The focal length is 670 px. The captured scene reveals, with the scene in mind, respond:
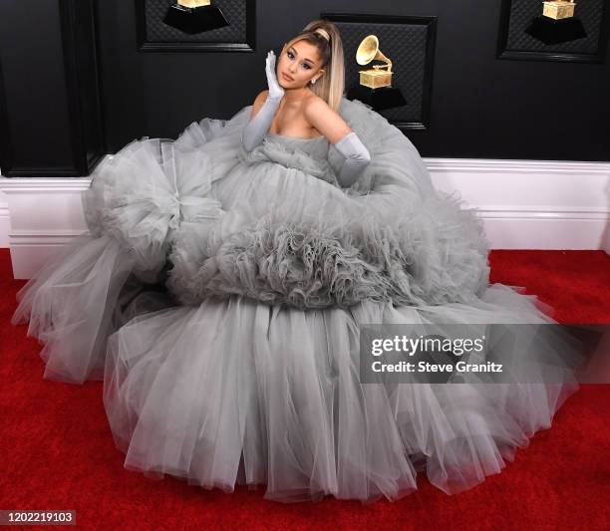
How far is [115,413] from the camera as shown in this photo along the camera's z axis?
1.85 meters

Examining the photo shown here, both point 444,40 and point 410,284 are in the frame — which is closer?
point 410,284

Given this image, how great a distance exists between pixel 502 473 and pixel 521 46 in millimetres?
2037

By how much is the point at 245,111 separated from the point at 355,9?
0.74 metres

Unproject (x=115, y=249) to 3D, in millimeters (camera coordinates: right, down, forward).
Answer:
(-614, -52, 2162)

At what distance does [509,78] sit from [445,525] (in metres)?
2.18

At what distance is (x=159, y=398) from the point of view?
1.73 metres

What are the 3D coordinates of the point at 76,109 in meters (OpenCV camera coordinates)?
(-0.92, -0.63, 2.70)

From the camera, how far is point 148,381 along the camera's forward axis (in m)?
1.82

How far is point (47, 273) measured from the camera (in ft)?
7.88

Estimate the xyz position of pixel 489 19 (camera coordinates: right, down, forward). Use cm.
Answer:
(83, -110, 298)

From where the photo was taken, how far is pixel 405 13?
293cm

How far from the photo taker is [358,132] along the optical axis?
2375 mm

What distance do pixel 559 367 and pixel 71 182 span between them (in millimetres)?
2005

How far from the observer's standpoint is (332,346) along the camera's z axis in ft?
5.88

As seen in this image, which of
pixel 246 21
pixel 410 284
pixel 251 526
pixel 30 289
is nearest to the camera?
pixel 251 526

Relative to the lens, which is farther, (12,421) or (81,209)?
(81,209)

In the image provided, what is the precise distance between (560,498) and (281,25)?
216 cm

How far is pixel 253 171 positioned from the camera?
2.22m

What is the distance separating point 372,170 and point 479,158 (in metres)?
1.11

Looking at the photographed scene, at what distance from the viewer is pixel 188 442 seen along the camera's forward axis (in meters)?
1.66

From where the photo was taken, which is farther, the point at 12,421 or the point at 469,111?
the point at 469,111

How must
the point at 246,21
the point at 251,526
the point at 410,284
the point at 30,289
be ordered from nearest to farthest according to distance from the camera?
1. the point at 251,526
2. the point at 410,284
3. the point at 30,289
4. the point at 246,21
